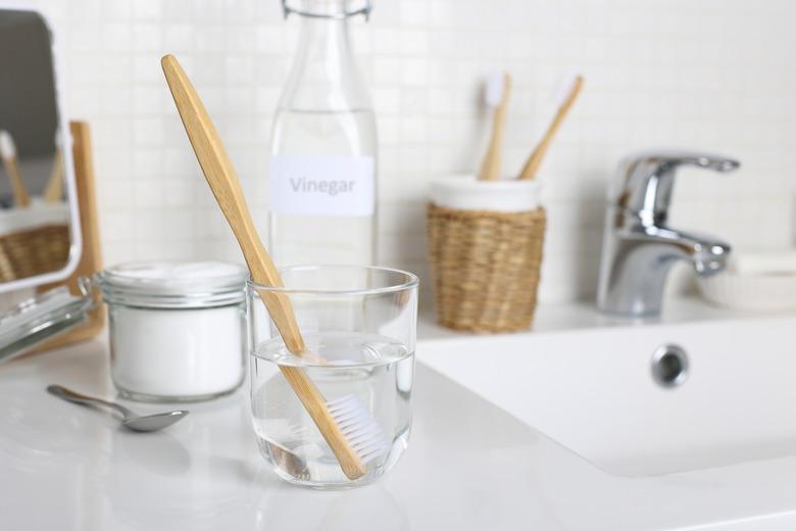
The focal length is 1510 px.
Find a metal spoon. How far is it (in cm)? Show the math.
Position in the image: (126, 413)
Edges: (47, 390), (173, 423)
Span in the image = √((173 − 47)² + (423 − 390)²) = 130 px
Physical span ≈ 6.4 cm
Distance = focal length × physical span / span in the image = 1510 × 6.4 / 130 = 74.3 cm
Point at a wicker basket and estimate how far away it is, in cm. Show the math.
Position in the image: (485, 267)
Edges: (478, 210), (494, 331)
Span in the image = √((494 − 478)² + (331 − 210)²) = 122 px
Physical span ≈ 8.0 cm
Distance = focal length × physical span / span in the image = 1510 × 8.0 / 122 = 99.0 cm
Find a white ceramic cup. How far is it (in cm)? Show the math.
Position in the image: (485, 194)
Edges: (431, 191), (538, 196)
Span in the image = √((538 − 431)² + (196 − 191)²) = 107 px
Physical span ≈ 7.0 cm
Distance = focal length × physical span / span in the image = 1510 × 7.0 / 107 = 98.8 cm
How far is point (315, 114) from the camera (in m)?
0.928
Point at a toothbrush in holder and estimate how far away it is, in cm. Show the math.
Position in the image: (232, 202)
Edges: (164, 58), (363, 475)
Span in the image = √((363 − 164)² + (475 − 58)²) = 462 px
Physical span ≈ 20.1 cm
Distance = focal length × physical span / span in the image = 1510 × 20.1 / 462 = 65.7 cm
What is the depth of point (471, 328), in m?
0.989
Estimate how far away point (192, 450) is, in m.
0.712
